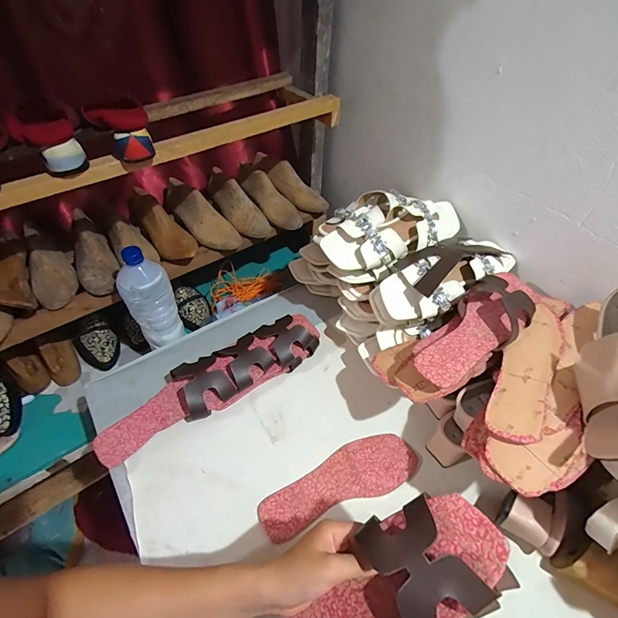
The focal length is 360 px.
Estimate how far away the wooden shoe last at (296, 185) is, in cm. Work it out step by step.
Opposite edges: (274, 164), (323, 213)
Real size ≈ 17.2 cm
Apparent size = sqrt((323 - 274)^2 + (213 - 164)^2) = 69 px
Depth = focal length * real size / apparent size = 360 * 17.2 / 69 = 89.7 cm
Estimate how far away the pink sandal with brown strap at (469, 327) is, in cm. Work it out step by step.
Opposite edges: (521, 281), (424, 378)
Real size ≈ 18.9 cm
Apparent size = sqrt((521 - 424)^2 + (378 - 281)^2) = 137 px
Depth = focal length * real size / apparent size = 360 * 18.9 / 137 = 49.7 cm
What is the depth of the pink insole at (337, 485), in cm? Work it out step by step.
Opposite edges: (258, 522), (413, 448)
Real size ≈ 24.8 cm
Apparent size = sqrt((413 - 258)^2 + (522 - 448)^2) = 172 px
Depth = focal length * real size / apparent size = 360 * 24.8 / 172 = 51.9 cm
